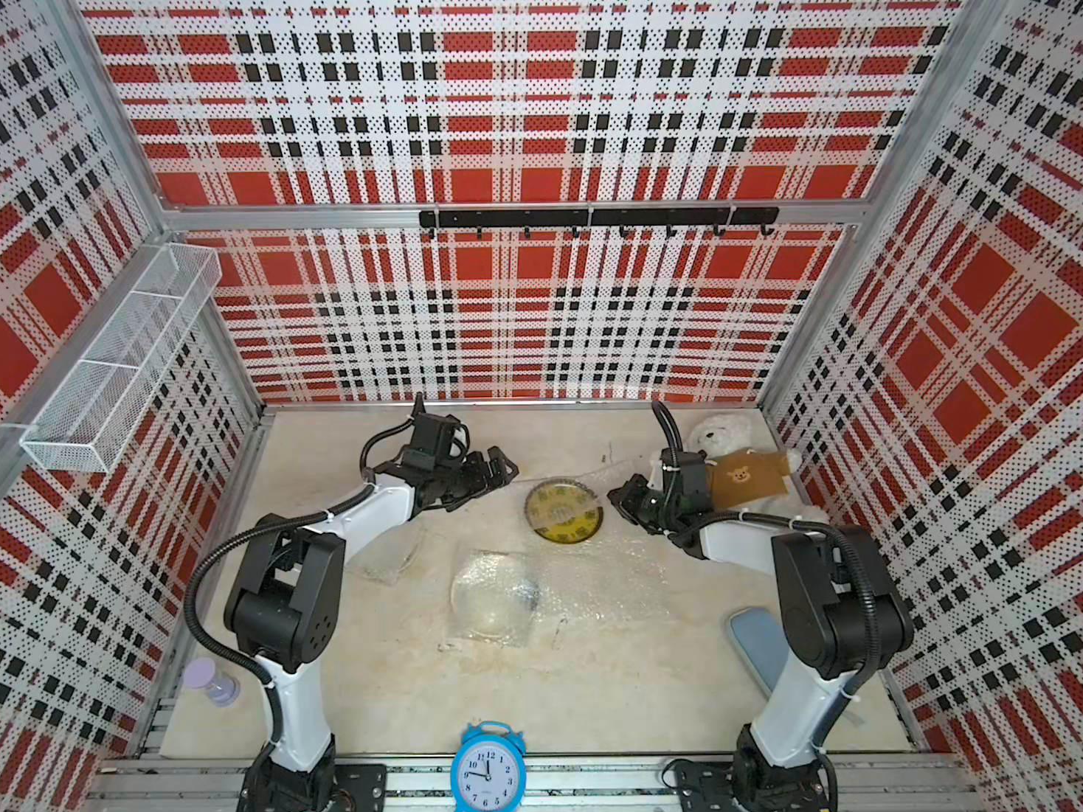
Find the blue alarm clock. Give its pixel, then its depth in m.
(488, 763), 0.750 m
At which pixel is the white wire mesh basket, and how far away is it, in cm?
(85, 426), 69.4 cm
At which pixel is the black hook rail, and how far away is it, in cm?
(622, 219), 90.4 cm
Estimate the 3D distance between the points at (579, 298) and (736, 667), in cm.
72.0
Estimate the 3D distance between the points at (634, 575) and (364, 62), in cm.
90.9
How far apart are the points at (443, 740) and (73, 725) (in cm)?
49.9
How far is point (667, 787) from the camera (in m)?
0.753
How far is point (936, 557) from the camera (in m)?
0.811
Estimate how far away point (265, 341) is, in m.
1.140
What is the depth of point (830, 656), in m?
0.497
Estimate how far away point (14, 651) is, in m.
0.638
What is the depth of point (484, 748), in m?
0.760
